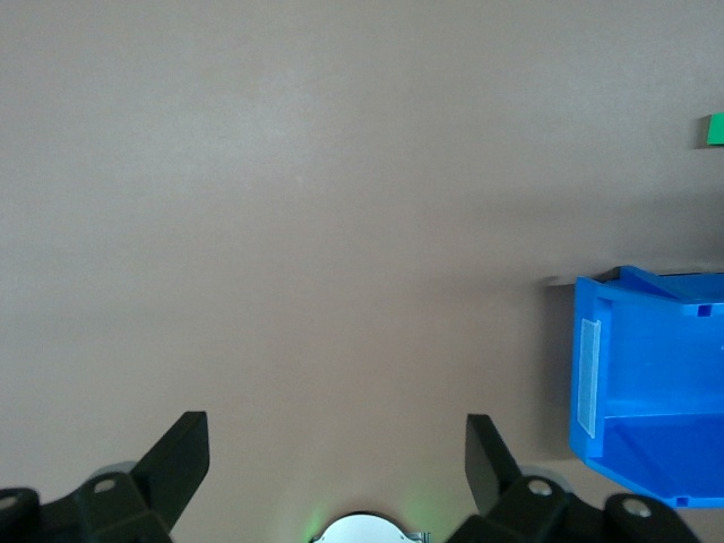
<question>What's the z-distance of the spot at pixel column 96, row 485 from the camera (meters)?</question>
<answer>About 0.106 meters.</answer>
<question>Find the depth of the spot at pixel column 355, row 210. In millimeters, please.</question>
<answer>About 573 millimeters.</answer>
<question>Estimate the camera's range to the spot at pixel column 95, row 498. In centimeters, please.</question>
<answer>About 10.1 centimeters.</answer>
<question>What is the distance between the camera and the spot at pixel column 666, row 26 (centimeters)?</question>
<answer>About 49.5 centimeters.</answer>
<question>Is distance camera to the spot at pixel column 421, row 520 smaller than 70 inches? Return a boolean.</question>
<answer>True</answer>
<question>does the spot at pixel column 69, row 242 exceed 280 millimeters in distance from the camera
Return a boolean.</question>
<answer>True</answer>
